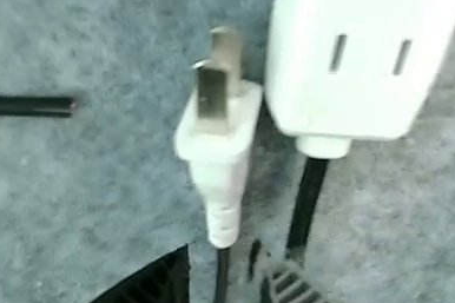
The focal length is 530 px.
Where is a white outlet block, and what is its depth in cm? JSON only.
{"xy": [367, 10], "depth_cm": 8.7}
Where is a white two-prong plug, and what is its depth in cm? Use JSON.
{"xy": [218, 134], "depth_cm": 9.9}
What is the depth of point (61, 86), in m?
0.113
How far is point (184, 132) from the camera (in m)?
0.100
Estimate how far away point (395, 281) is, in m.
0.150
